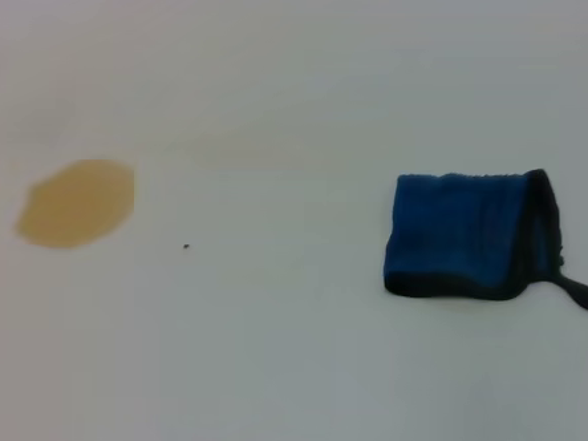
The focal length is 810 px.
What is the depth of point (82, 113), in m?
0.549
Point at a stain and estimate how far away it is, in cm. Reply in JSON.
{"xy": [86, 201], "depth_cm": 50.8}
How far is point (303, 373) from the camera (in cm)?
42.5
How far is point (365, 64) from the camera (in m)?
0.551
